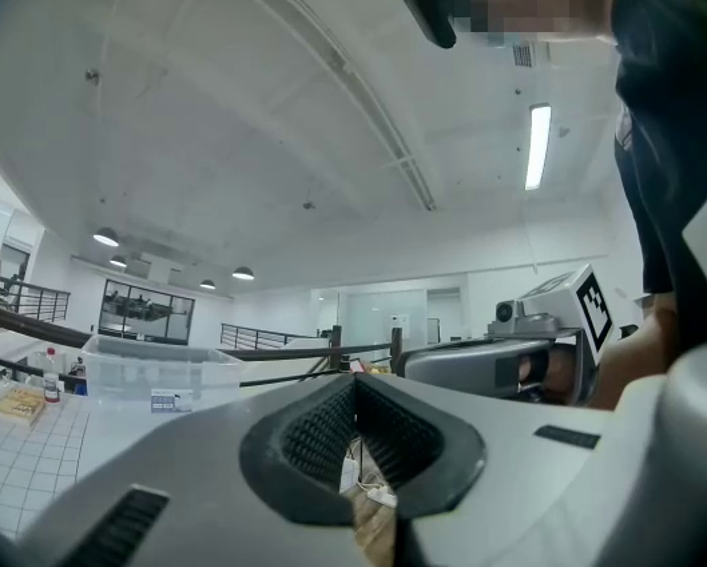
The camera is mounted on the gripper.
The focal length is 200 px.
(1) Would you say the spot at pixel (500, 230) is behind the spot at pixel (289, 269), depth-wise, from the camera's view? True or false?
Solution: false
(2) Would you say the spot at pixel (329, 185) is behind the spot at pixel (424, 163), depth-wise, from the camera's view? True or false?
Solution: true
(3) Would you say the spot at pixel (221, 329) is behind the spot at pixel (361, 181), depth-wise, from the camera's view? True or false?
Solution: true
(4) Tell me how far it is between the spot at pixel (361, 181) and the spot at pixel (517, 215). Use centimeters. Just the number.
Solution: 267
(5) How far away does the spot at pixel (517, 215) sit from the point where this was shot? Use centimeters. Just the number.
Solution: 263
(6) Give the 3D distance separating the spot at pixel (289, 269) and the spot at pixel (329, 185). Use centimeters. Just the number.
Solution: 283
